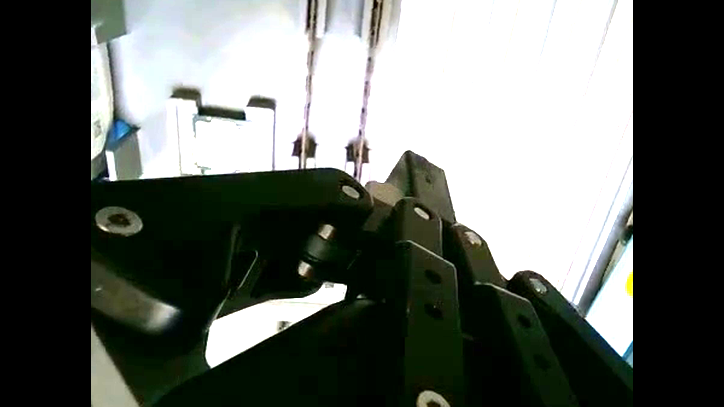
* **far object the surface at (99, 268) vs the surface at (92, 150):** the surface at (92, 150)
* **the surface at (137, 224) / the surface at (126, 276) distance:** 0.4 in
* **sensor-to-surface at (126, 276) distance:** 2.8 in
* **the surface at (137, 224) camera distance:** 3.1 in
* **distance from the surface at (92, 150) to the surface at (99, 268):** 9.7 in
